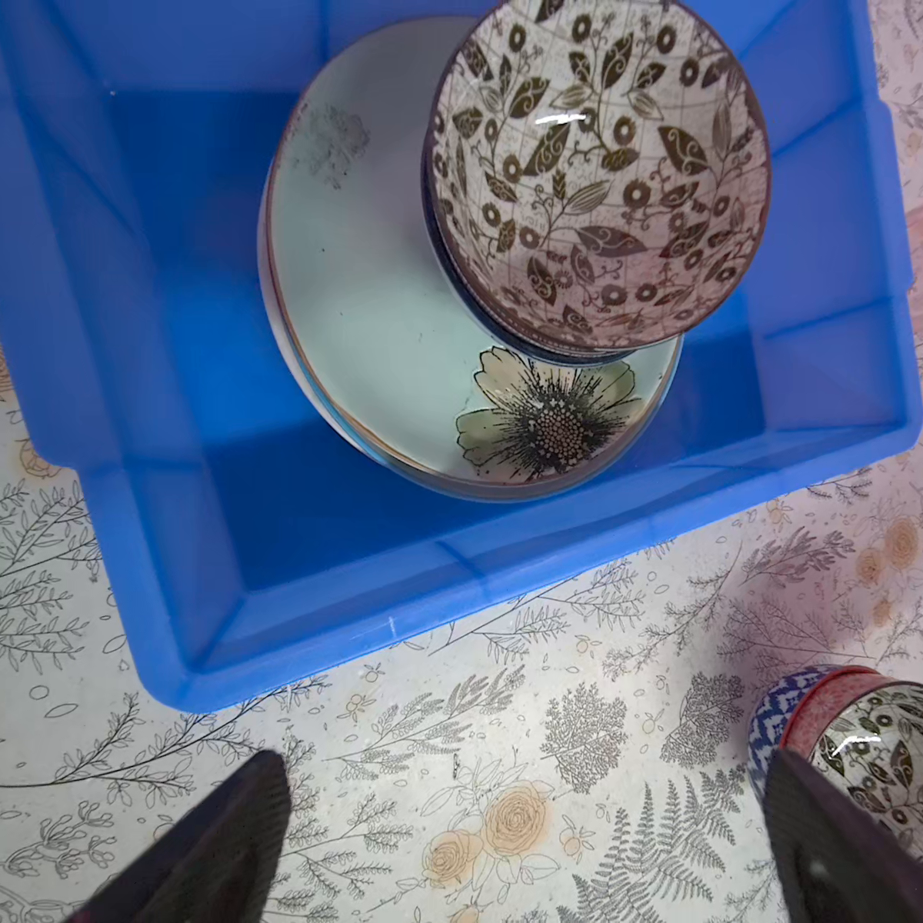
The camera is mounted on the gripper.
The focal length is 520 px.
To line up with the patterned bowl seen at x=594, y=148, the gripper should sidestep right.
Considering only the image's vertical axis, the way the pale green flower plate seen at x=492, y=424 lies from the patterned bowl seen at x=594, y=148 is down.
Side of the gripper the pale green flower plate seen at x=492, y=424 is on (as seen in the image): left
